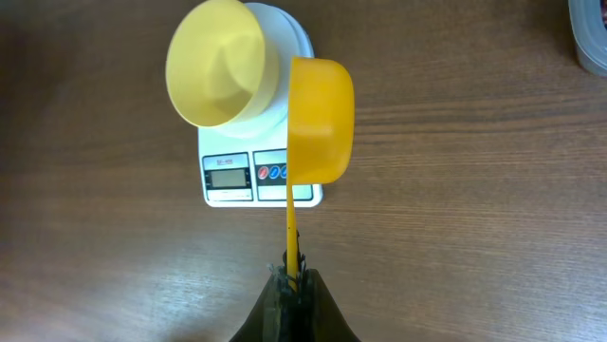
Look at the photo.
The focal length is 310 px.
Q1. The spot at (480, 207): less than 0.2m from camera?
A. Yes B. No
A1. B

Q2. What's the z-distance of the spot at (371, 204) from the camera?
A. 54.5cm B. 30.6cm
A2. B

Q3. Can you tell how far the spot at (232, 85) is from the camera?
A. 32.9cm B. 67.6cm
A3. A

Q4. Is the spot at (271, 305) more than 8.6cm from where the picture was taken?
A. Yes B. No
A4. B

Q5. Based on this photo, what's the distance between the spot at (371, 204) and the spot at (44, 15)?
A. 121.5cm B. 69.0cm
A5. B

